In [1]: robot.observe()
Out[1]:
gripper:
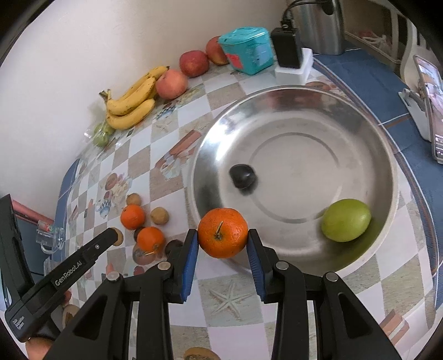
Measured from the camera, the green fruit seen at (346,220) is 112 mm away.
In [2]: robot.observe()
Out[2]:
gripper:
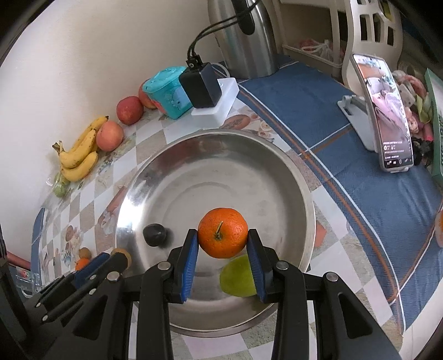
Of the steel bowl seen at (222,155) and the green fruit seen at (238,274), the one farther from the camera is the steel bowl.
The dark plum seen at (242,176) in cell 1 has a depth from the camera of 181 mm.
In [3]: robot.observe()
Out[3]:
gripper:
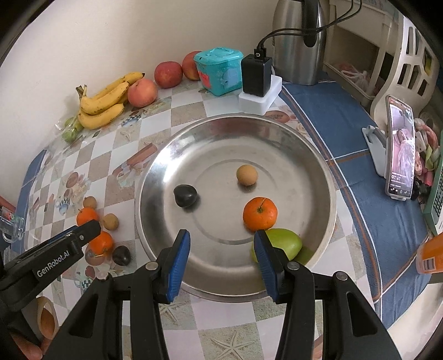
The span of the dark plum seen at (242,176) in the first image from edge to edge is 26 mm.
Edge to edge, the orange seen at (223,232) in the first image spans 34 mm.
